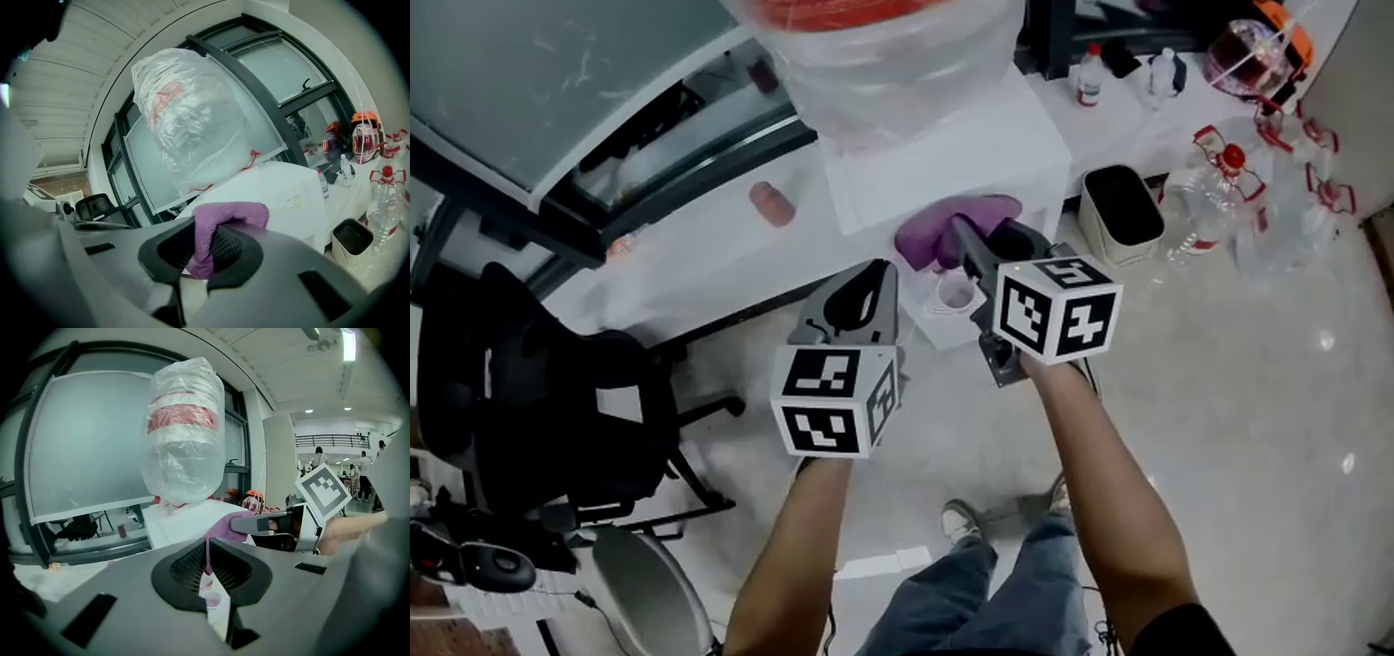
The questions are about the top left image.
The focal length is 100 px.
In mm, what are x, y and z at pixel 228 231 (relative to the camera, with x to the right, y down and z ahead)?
(18, 51, 69)

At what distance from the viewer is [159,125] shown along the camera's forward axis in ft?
0.643

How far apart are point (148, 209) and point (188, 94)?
54.08 inches

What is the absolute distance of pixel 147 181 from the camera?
1142 millimetres

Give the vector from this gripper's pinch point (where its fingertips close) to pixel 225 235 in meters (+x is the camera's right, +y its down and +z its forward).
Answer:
(0.024, 0.004, -0.036)

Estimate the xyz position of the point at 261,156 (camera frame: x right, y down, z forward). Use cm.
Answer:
(43.7, -8.5, 68.8)

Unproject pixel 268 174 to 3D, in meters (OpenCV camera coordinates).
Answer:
(0.115, 0.013, 0.157)

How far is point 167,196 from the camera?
3.468 feet

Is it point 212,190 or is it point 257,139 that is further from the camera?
point 257,139

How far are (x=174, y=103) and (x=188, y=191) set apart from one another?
0.689ft

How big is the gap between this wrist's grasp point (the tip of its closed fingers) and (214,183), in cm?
12.3

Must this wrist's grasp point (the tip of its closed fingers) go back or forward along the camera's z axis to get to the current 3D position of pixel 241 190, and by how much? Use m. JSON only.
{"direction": "forward", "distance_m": 0.060}

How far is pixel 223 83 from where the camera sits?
181 mm

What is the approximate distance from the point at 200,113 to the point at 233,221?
0.175 meters

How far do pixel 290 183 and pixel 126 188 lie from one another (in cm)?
190.7

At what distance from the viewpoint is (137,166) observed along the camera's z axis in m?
1.184

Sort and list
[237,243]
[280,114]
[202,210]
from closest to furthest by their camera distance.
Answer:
[237,243] < [202,210] < [280,114]

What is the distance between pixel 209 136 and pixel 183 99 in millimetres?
96

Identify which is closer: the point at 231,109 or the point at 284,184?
the point at 284,184

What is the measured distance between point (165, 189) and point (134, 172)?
560 millimetres

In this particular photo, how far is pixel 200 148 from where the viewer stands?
0.555 feet

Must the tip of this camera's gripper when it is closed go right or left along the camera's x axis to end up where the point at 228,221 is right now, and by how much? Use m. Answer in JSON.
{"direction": "right", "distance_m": 0.028}

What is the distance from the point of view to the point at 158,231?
6.3cm

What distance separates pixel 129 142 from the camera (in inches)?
47.90

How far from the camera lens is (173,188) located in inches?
40.05

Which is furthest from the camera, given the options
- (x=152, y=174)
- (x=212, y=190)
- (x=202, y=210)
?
(x=152, y=174)
